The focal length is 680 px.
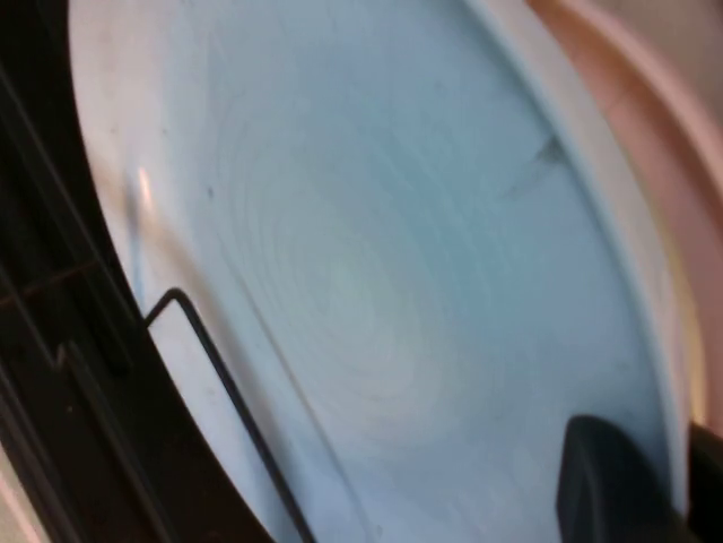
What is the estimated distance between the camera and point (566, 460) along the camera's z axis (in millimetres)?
112

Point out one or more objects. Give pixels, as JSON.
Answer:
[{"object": "blue plate", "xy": [363, 273]}, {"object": "black rack wire", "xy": [236, 396]}]

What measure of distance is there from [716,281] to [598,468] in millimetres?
94

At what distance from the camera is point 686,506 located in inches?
3.88

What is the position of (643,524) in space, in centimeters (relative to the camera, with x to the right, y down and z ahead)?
(3.4, 2.9, 8.1)

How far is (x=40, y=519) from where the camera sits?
0.814ft

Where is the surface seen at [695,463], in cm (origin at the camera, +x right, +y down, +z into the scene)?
(4.9, 2.6, 9.9)

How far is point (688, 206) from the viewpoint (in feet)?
0.538

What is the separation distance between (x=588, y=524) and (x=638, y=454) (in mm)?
13

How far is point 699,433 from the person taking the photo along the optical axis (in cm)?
10.5

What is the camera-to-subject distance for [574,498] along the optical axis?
105 mm

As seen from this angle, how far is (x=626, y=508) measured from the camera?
0.085 metres

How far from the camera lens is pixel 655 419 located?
110 mm
